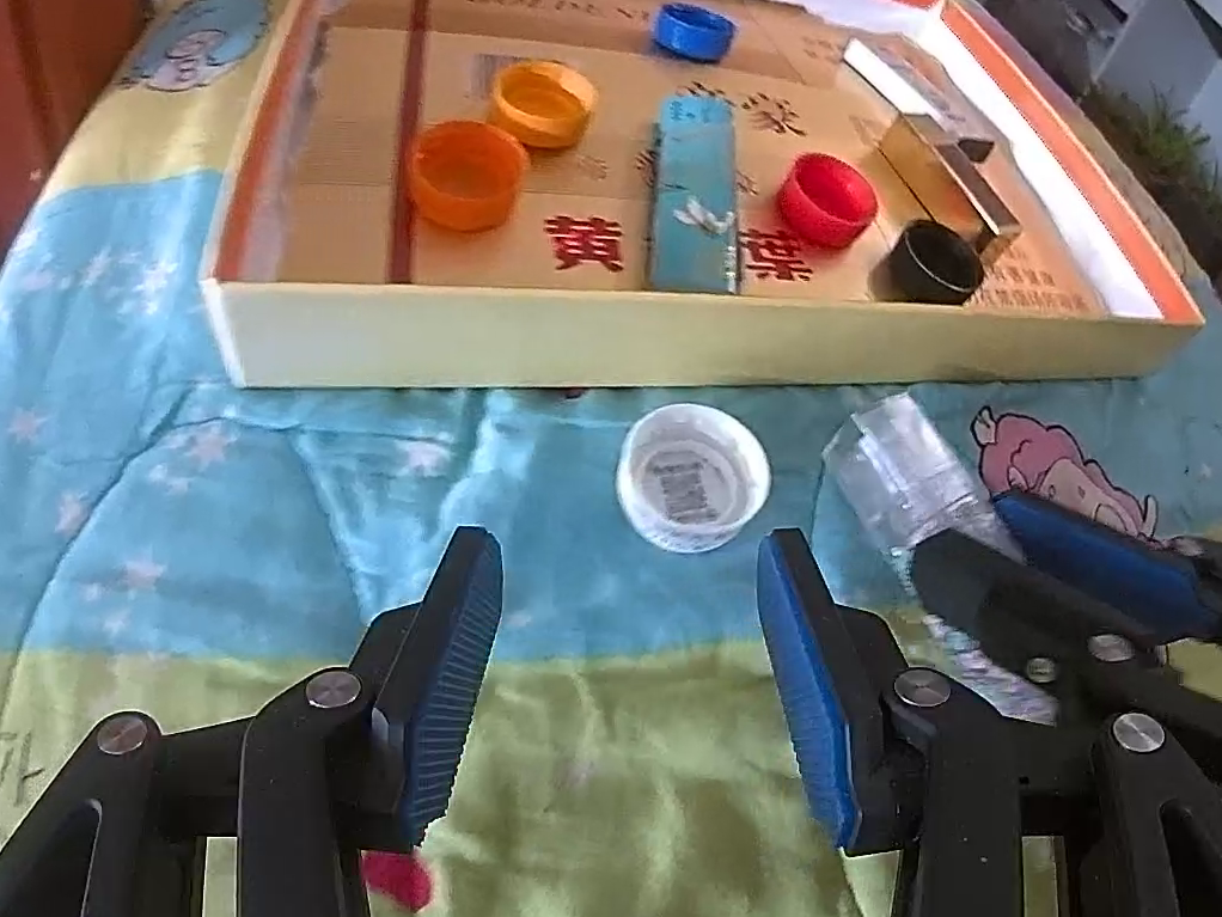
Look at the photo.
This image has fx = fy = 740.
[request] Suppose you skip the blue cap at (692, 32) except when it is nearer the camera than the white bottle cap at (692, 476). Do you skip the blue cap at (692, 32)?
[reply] yes
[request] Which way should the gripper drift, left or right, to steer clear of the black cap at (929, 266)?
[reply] left
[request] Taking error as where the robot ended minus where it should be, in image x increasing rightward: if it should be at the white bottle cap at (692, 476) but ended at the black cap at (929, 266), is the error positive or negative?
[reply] positive
